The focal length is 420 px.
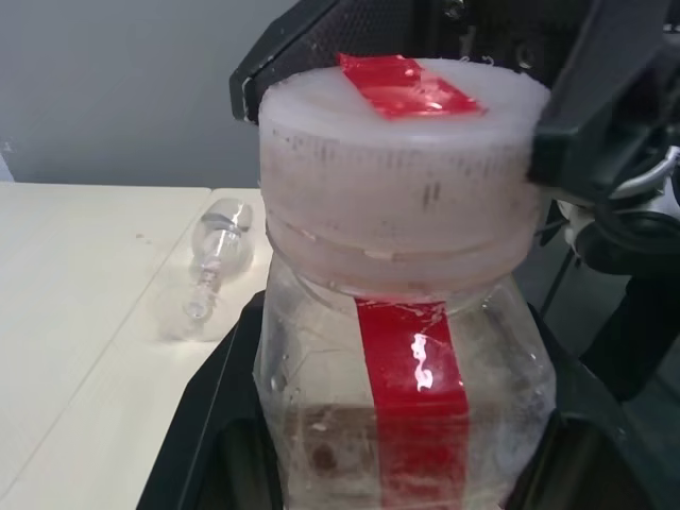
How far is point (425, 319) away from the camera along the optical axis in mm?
60

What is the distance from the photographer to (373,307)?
0.06m

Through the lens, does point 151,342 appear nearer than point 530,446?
No

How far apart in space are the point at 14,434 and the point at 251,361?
14.53 inches

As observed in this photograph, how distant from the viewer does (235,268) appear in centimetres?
47.7

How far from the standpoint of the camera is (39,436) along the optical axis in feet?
1.05

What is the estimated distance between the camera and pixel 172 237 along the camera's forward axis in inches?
21.19

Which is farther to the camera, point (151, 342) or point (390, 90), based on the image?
point (151, 342)

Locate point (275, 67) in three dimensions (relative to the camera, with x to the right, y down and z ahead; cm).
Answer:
(-1.1, -3.1, 6.8)

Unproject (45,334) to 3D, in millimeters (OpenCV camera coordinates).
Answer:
(-290, 75, 407)

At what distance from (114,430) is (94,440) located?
14 mm

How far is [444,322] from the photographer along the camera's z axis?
0.198 feet

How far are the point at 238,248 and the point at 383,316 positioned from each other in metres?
0.45

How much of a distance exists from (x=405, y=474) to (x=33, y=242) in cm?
63.6

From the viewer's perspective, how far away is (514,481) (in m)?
0.06

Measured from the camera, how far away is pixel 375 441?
0.191 feet

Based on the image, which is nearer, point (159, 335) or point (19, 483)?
point (19, 483)
